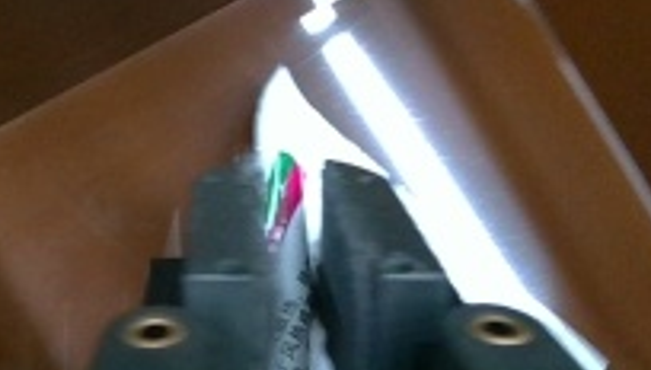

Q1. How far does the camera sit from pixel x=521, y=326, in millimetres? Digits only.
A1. 70

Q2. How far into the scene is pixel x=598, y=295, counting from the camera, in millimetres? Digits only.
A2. 135

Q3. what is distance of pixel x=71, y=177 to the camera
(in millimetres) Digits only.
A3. 111

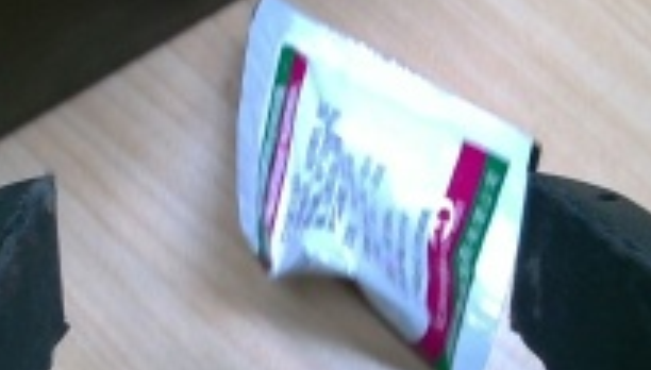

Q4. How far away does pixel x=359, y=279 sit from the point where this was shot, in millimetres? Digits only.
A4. 138

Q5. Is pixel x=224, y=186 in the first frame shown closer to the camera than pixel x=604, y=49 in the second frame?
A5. Yes

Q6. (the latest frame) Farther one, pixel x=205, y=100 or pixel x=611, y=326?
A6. pixel x=205, y=100

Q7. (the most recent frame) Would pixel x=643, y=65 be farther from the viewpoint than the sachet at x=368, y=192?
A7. Yes

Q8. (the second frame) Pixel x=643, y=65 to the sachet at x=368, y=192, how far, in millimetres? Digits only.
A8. 105

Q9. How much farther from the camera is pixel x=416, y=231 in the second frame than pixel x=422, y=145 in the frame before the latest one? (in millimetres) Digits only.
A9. 34

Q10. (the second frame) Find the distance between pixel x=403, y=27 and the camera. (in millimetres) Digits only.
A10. 196

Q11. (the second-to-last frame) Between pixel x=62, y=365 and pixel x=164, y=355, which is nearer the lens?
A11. pixel x=164, y=355

